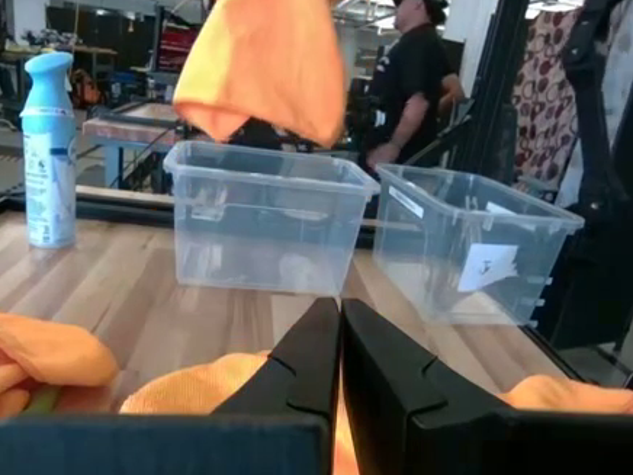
Question: Distance of the white-and-blue spray bottle near (x=50, y=148) from the lens, in cm?
Answer: 56.6

Question: Tell me the distance from the viewpoint to the orange towel near (x=195, y=390). Measure in cm.
Answer: 31.8

Question: Please compare the spot at (x=404, y=397) and the spot at (x=140, y=304) and say which is nearer to the camera.
Answer: spot at (x=404, y=397)

Question: Please compute the straight-line distance between the white-and-blue spray bottle near (x=50, y=148) and the orange towel near (x=195, y=390). Measure in cm.
Answer: 41.0

Question: What distance separates the spot at (x=54, y=156) from the camera, in cm?
Answer: 57.1

Question: From this vantage point, how far off is the spot at (x=211, y=201), in cm?
Answer: 53.4

Question: In this image, which is closer: the spot at (x=359, y=272) or the spot at (x=444, y=228)?
Answer: spot at (x=444, y=228)

Question: please estimate depth for the spot at (x=440, y=173)
Measure in cm.
Answer: 75.0

